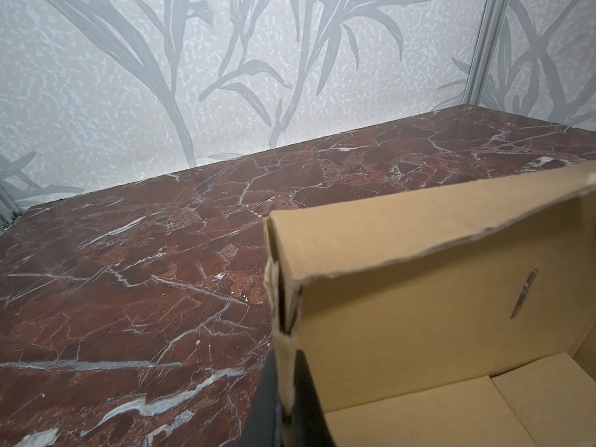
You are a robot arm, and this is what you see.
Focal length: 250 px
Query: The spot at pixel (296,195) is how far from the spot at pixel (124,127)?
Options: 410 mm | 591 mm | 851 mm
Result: 410 mm
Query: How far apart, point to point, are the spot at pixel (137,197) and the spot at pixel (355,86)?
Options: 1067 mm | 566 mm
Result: 566 mm
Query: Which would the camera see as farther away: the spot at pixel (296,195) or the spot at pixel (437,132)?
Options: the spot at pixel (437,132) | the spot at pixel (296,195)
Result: the spot at pixel (437,132)
